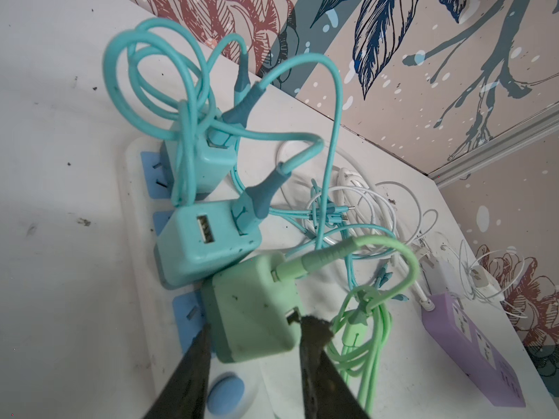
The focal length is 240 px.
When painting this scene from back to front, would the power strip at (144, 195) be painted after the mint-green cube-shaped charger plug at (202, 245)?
No.
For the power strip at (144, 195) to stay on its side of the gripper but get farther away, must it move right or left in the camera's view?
Left.
